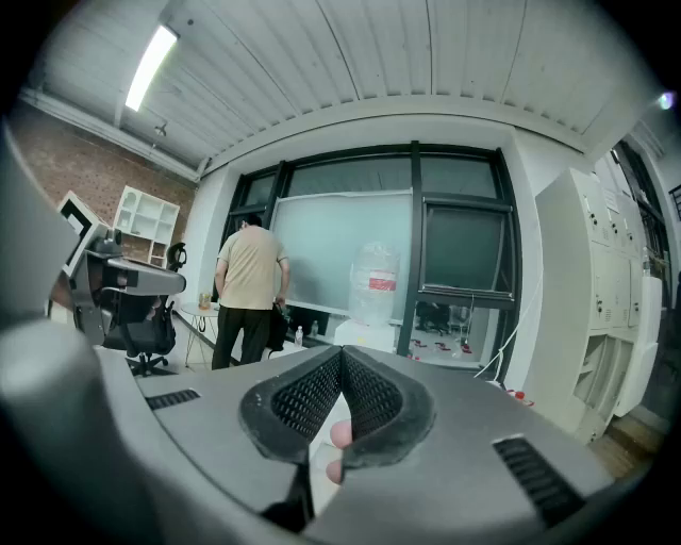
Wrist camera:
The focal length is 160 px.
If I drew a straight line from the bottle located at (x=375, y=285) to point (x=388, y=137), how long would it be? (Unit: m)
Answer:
~1.62 m
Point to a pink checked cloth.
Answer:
I'd need a view that shows the pink checked cloth, and this one doesn't.
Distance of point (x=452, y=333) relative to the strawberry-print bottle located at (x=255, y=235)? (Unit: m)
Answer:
I can't tell, because I don't see any strawberry-print bottle.
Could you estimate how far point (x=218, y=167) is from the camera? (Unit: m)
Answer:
The camera is 2.23 m from point (x=218, y=167).
